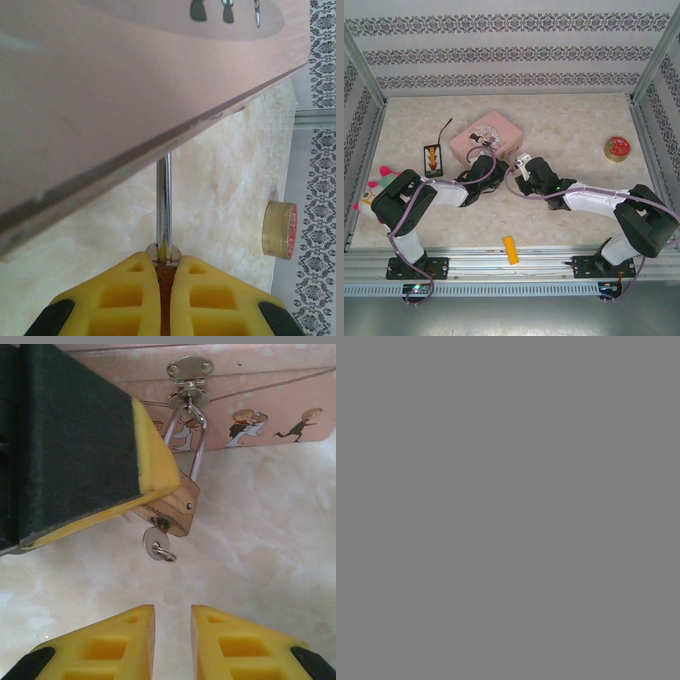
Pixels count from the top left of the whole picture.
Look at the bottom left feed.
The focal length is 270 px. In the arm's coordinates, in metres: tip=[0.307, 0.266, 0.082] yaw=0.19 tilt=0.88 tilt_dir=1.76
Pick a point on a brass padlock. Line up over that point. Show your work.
Brass padlock: at (175, 504)
Spot straight below the gripper: (177, 623)
Offset right in the image: about 0.001 m
Offset up in the image: about 0.048 m
Image right, in the arm's axes = (cos(yaw), sin(yaw)) = (cos(0.19), sin(0.19)) = (0.982, 0.189)
Image up, in the arm's axes = (-sin(yaw), cos(yaw)) = (-0.189, 0.982)
Move = offset right * image right + offset up * image up = 0.001 * (0.982, 0.189) + 0.048 * (-0.189, 0.982) = (-0.008, 0.047) m
Target = tip + move = (0.307, 0.266) + (-0.008, 0.047) = (0.299, 0.313) m
Distance to move = sqrt((-0.008)^2 + 0.047^2) = 0.048 m
Lined up before moving (within 0.02 m)? 0.048 >= 0.02, so no
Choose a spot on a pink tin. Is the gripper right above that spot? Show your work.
Pink tin: at (283, 387)
Spot straight below the gripper: (177, 623)
Offset right in the image: about 0.061 m
Offset up in the image: about 0.119 m
Image right, in the arm's axes = (cos(yaw), sin(yaw)) = (cos(0.19), sin(0.19)) = (0.982, 0.189)
Image up, in the arm's axes = (-sin(yaw), cos(yaw)) = (-0.189, 0.982)
Move = offset right * image right + offset up * image up = 0.061 * (0.982, 0.189) + 0.119 * (-0.189, 0.982) = (0.037, 0.128) m
Target = tip + move = (0.307, 0.266) + (0.037, 0.128) = (0.344, 0.394) m
Distance to move = sqrt(0.037^2 + 0.128^2) = 0.133 m
Lined up (within 0.02 m)? 0.133 >= 0.02, so no
